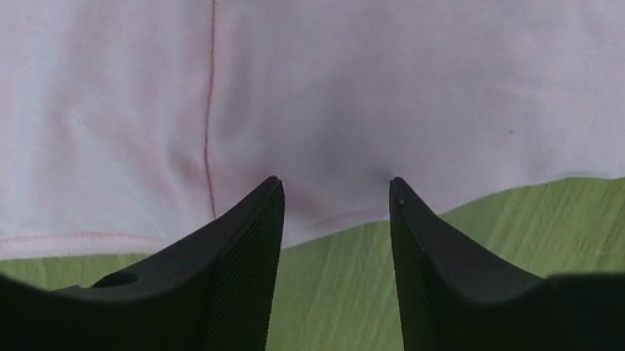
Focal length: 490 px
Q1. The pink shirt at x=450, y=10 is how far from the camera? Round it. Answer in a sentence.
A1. The pink shirt at x=450, y=10 sits about 14 cm away.

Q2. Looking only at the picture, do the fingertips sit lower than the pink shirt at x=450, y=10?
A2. Yes.

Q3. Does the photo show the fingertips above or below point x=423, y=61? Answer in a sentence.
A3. The fingertips appear below point x=423, y=61 in the photo.

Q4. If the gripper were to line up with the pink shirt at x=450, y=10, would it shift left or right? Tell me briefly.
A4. Hmm, right.

